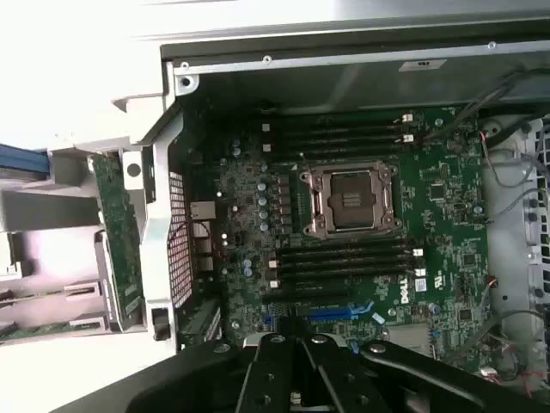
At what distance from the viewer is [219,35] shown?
0.206m

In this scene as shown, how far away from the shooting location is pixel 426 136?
324mm

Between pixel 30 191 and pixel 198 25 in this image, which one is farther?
pixel 30 191

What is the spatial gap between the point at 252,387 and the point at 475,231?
355 millimetres

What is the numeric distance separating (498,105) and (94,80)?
44.1 cm

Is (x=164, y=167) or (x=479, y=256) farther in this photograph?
(x=479, y=256)

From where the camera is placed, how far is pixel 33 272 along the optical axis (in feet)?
1.186

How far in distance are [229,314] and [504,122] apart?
1.202ft

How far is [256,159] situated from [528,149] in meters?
0.300

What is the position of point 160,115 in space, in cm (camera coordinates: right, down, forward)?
(-6.9, -5.8, 20.6)

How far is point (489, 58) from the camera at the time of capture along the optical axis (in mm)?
237

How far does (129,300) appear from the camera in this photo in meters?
0.310

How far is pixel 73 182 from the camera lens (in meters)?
0.351

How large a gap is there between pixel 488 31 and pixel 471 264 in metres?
0.238

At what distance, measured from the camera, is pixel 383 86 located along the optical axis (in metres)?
0.289

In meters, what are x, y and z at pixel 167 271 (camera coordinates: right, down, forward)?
(-0.064, 0.037, 0.203)

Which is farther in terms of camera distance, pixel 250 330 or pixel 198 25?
pixel 250 330

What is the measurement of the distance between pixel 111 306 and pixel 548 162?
45.2 centimetres

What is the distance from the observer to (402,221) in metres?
0.356

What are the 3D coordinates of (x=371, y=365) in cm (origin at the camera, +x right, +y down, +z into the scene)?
(2.8, 4.4, 9.6)

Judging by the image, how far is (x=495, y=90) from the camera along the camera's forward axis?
0.268 metres
